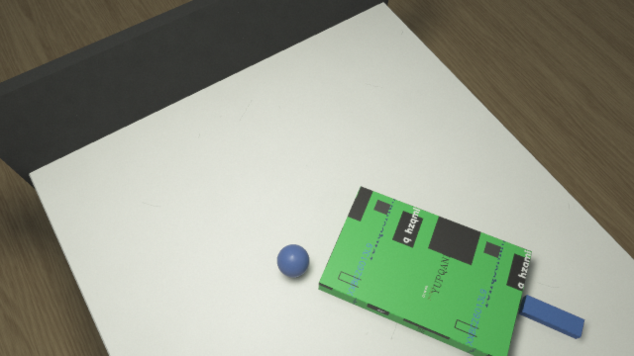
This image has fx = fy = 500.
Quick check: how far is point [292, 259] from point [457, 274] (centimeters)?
About 20.9 centimetres

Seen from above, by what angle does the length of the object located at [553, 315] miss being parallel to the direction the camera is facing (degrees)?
About 67°

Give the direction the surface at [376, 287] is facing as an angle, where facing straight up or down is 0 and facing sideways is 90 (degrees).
About 0°

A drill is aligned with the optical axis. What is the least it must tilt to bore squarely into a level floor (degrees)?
About 27°

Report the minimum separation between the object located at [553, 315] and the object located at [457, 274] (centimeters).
About 1.0 centimetres

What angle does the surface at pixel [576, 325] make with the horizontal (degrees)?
About 0°

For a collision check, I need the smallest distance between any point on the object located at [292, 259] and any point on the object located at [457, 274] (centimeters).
About 2.1 centimetres

